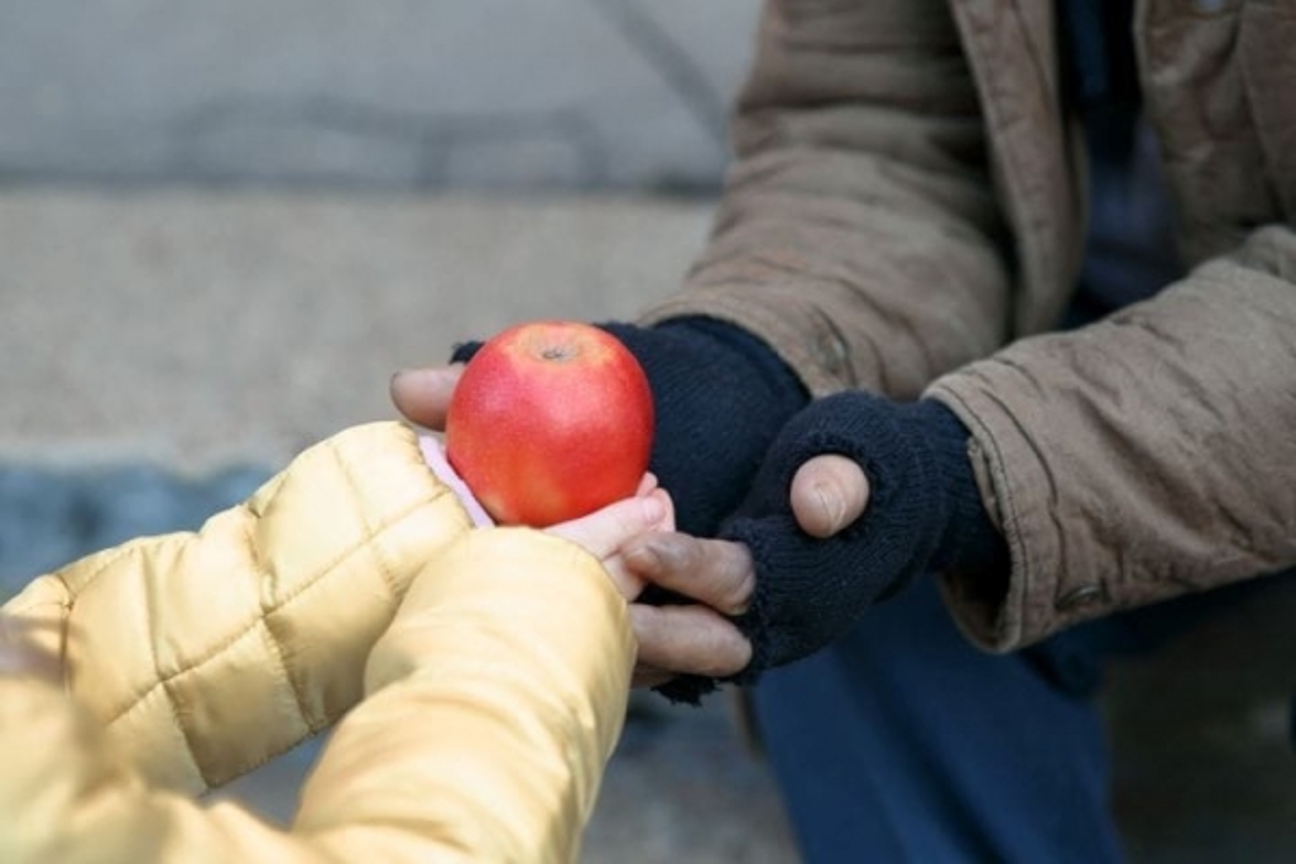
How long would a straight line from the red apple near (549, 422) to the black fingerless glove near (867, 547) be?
13.4 cm

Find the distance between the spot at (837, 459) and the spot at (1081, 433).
10.7 cm

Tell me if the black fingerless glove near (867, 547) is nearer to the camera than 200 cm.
yes

